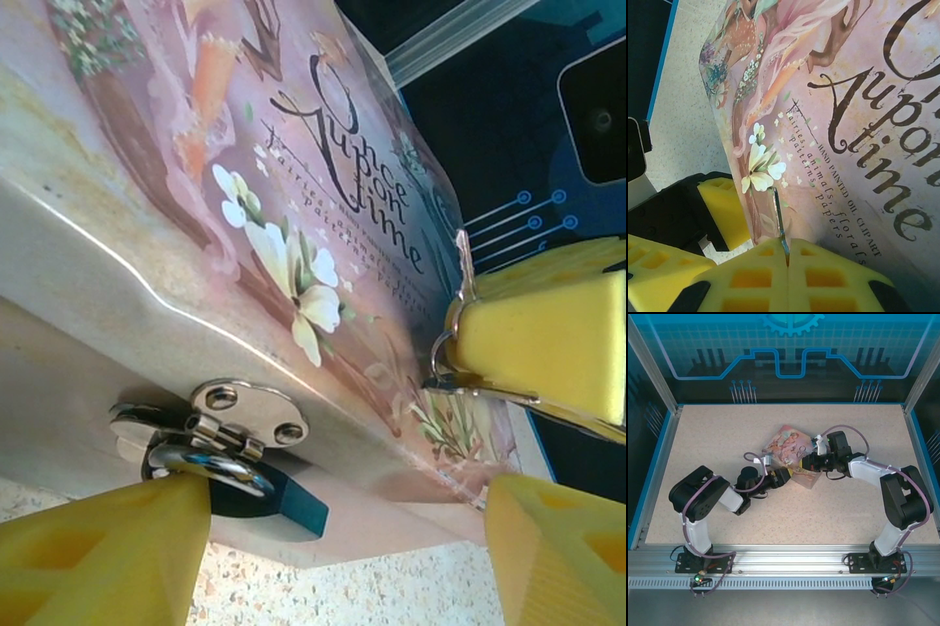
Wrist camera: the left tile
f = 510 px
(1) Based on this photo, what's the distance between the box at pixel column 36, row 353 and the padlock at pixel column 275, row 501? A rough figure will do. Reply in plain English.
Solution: The padlock at pixel column 275, row 501 lies at a distance from the box at pixel column 36, row 353 of about 5 cm.
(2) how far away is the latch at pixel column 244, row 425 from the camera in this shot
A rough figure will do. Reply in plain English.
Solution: The camera is separated from the latch at pixel column 244, row 425 by 8 cm.
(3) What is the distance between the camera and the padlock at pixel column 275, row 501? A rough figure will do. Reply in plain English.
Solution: Along the camera's viewing axis, the padlock at pixel column 275, row 501 is 9 cm out.
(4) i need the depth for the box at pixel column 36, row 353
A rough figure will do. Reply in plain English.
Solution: The camera is separated from the box at pixel column 36, row 353 by 8 cm.
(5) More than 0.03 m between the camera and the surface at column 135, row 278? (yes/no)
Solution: Yes.
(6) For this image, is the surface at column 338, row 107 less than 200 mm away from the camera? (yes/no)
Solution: Yes.
